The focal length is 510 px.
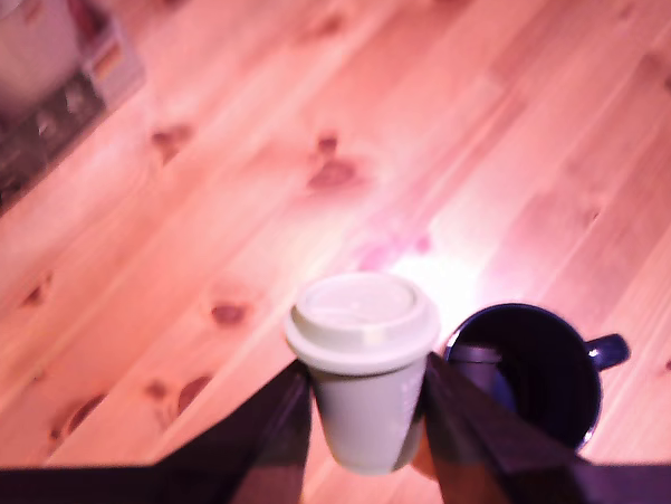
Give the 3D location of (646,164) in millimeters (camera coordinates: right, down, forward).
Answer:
(242, -68, 394)

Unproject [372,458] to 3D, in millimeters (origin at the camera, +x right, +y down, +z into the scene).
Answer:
(9, 48, 119)

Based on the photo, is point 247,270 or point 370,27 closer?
point 247,270

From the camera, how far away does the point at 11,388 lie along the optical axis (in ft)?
1.12

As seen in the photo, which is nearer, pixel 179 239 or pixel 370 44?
pixel 179 239

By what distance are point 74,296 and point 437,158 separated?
0.28 m

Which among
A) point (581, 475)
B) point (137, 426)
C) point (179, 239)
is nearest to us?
point (581, 475)

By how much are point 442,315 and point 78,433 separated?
25.5cm

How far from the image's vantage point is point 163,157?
0.39 m

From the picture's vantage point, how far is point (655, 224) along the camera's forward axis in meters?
0.38

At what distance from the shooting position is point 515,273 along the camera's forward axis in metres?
0.37

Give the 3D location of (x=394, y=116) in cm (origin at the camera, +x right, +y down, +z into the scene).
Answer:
(4.7, -10.8, 40.5)

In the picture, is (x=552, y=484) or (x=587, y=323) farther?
(x=587, y=323)

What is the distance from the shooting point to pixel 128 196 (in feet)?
1.26

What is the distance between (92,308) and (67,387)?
0.05 metres

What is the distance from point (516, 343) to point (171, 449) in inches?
9.10

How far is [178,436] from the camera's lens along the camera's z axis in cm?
33.5

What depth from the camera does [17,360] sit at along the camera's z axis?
0.35 meters

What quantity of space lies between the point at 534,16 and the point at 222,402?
1.310 ft

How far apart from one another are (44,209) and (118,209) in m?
0.05

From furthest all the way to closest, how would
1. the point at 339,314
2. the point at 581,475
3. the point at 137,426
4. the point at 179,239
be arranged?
the point at 179,239 > the point at 137,426 > the point at 339,314 > the point at 581,475

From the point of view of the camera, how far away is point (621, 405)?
342 mm

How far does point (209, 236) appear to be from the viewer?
0.38 m
